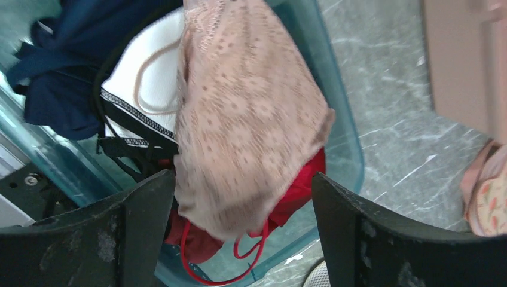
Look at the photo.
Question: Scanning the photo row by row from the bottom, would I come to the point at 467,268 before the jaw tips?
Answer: yes

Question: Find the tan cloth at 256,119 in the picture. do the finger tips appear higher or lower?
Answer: lower

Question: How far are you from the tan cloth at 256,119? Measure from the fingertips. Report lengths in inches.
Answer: 1.5 inches

